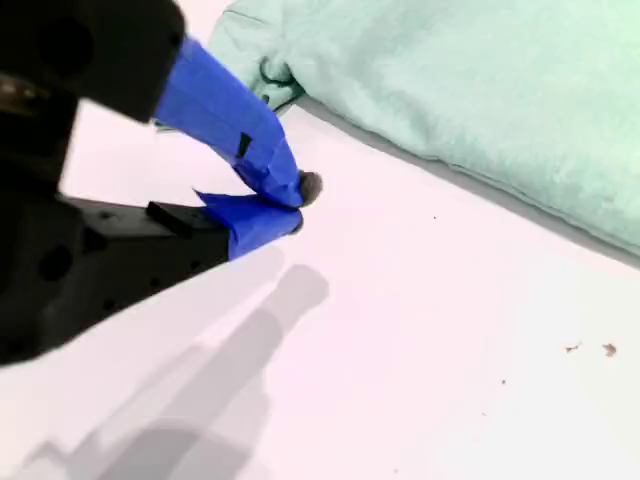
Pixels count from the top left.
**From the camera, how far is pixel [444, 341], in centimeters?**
It's roughly 11.5 cm from the lens.

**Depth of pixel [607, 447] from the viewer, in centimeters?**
9.0 cm from the camera.

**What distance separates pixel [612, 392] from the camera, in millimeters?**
It's about 96 mm away.

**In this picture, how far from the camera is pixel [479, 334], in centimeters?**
Pixel [479, 334] sits about 11.3 cm away.

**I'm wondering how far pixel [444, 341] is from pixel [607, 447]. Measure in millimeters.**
Best guess: 40 mm.

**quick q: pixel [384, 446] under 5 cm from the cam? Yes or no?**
no

